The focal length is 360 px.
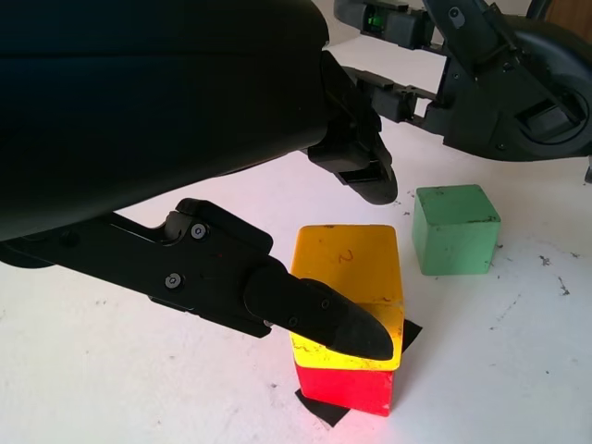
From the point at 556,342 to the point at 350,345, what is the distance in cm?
17.5

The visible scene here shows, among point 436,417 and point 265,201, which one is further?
point 265,201

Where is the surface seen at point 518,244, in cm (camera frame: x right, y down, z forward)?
(17.8, 2.1, 28.6)

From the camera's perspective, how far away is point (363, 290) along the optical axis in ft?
0.471

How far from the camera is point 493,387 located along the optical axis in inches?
8.03

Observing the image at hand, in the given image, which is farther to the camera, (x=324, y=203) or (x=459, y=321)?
(x=324, y=203)

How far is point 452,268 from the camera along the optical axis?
26.4 centimetres

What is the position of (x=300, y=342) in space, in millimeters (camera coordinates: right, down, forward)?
(2, 55, 159)

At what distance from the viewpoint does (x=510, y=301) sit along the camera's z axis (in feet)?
0.808

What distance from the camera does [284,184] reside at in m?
0.389

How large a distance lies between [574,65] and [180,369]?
295 millimetres

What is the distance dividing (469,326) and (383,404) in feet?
0.277

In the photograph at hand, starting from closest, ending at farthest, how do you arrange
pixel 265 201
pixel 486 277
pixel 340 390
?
pixel 340 390
pixel 486 277
pixel 265 201

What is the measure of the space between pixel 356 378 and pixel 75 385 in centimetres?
19.0

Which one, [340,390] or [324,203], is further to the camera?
[324,203]

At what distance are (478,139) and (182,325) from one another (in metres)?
0.250

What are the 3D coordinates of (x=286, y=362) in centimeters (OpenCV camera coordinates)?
(-0.6, 9.2, 23.3)

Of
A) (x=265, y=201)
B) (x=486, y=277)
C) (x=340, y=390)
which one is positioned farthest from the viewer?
(x=265, y=201)

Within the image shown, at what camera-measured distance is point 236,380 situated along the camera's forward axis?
22.7 centimetres

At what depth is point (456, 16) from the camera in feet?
0.617

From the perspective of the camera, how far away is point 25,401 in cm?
23.5

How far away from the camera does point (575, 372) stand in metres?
0.206

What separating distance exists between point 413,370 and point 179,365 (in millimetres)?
150
